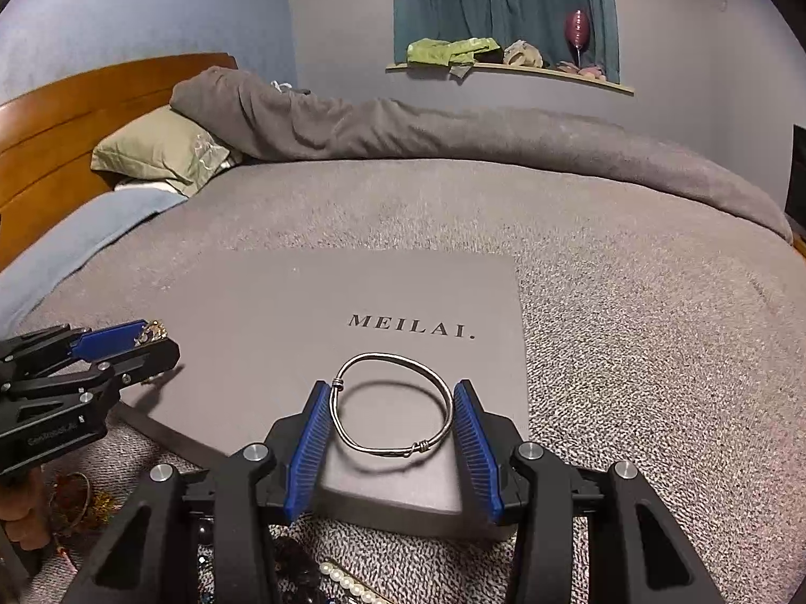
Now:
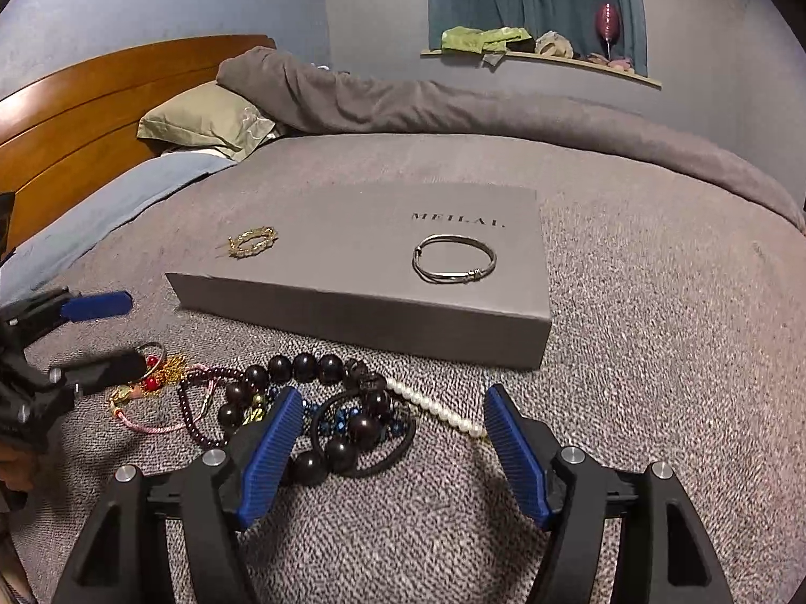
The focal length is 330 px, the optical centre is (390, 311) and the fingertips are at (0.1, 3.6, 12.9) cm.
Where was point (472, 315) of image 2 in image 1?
[411, 511]
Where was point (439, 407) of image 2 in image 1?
out of view
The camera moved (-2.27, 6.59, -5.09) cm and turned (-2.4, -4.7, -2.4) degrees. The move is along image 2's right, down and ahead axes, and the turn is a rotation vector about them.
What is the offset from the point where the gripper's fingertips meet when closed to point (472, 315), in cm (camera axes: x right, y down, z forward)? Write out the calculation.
In image 1: (411, 511)
Lens distortion: too large to triangulate
Depth by eye ≈ 15.3 cm
Right of the camera = (x - centre x) * depth / focal length = (472 - 390) * 15.3 / 330 = 3.8 cm
Down from the camera = (y - centre y) * depth / focal length = (315 - 311) * 15.3 / 330 = 0.2 cm
Offset = (right, down, depth) - fingertips = (3.8, 0.2, 15.3) - (0.1, 3.6, 12.9) = (3.7, -3.4, 2.4) cm
Between the fingers? no
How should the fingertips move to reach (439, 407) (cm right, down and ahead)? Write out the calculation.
In image 1: out of view, so can't triangulate
Depth by eye ≈ 14.6 cm
Right of the camera ≈ 2.3 cm
Down from the camera ≈ 4.4 cm
Offset = (right, down, depth) - fingertips = (2.3, 4.4, 14.6) - (0.1, 3.6, 12.9) = (2.2, 0.8, 1.7) cm
Between the fingers? maybe
